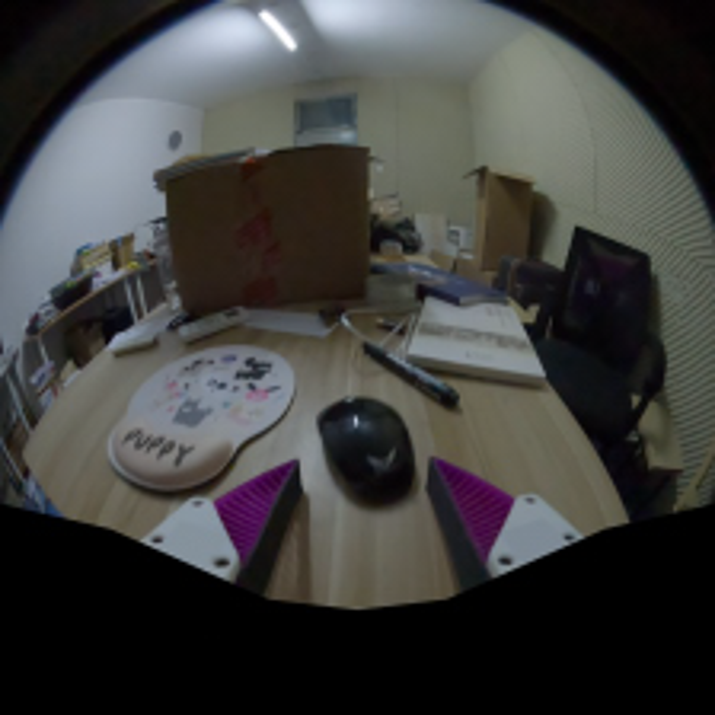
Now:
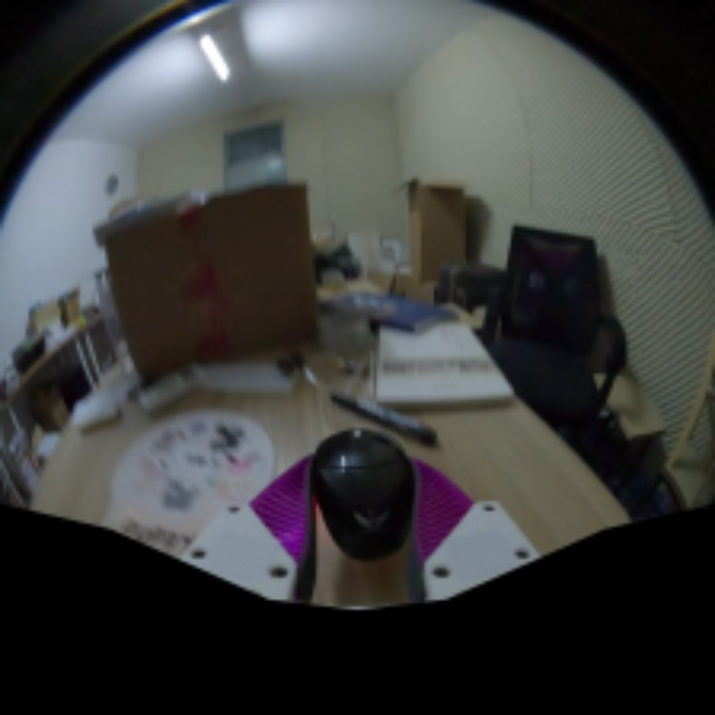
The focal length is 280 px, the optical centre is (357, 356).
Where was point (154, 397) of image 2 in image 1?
[193, 328]
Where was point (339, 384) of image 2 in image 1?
[375, 338]
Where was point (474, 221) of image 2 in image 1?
[539, 218]
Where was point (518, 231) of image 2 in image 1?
[579, 233]
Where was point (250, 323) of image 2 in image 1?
[300, 273]
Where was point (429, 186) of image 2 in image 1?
[497, 176]
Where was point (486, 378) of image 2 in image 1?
[521, 357]
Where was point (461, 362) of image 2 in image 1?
[499, 337]
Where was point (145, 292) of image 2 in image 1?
[200, 232]
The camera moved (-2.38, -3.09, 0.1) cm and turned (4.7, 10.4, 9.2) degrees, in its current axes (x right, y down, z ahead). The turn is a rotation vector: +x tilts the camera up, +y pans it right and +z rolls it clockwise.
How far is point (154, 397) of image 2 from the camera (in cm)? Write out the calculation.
Match in image 1: (193, 328)
Lens distortion: too large to triangulate
Estimated depth ≈ 36.6 cm
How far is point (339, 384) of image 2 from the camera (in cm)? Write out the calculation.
Match in image 1: (375, 338)
Lens distortion: small
Without the rotation = (375, 338) rotated by (-4.7, -10.4, -9.2) degrees = (323, 362)
Disparity in y = 362 - 384 = -22 px
Pixels from centre = 362 - 356 = 6 px
Depth = (focal length × move down - pixels from centre × move ahead) / disparity = (280 × (-3.09) - 6 × 0.1) / (-22) = (-865.2 - 0.6) / (-22) = -865.8 / (-22) = 39.4 cm
